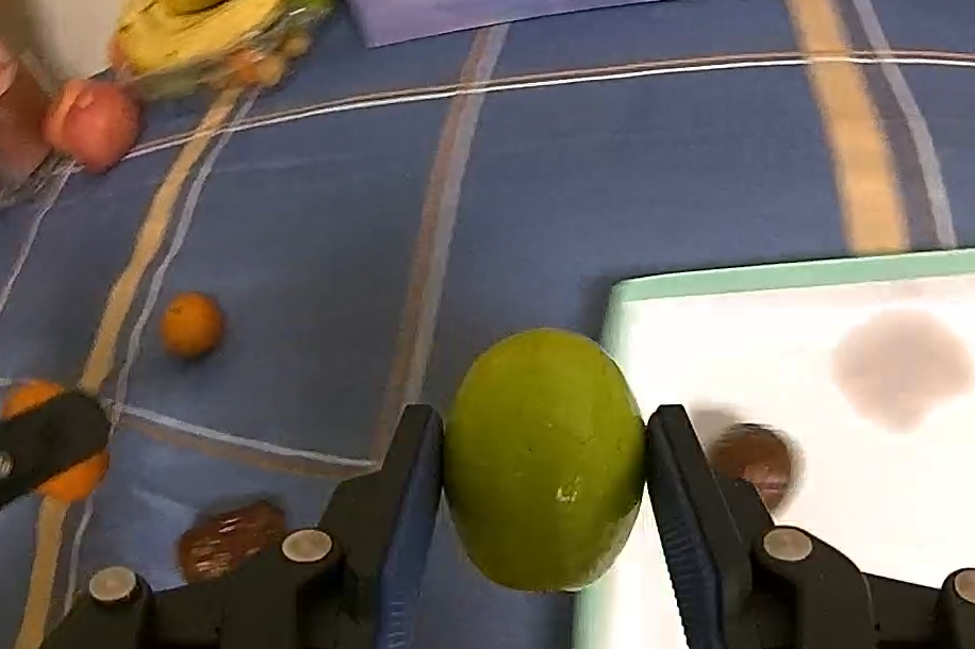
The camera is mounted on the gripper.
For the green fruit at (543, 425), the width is 3.4 cm.
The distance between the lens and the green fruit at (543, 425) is 10.3 cm.
